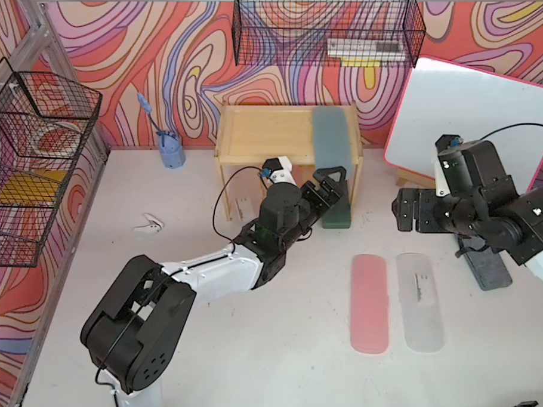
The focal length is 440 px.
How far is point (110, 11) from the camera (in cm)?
96.0
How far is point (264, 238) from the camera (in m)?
0.72
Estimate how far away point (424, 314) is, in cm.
92.4
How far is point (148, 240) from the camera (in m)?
1.05
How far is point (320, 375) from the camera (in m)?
0.85
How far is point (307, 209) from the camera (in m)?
0.78
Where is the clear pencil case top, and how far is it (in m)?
(421, 311), 0.924 m
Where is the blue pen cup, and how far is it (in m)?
(172, 145), 1.130 m
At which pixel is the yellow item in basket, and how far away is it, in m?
(33, 189), 0.732 m
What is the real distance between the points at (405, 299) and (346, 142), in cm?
35.8
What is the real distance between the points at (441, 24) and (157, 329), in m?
0.88
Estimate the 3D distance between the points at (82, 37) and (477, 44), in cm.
92.5
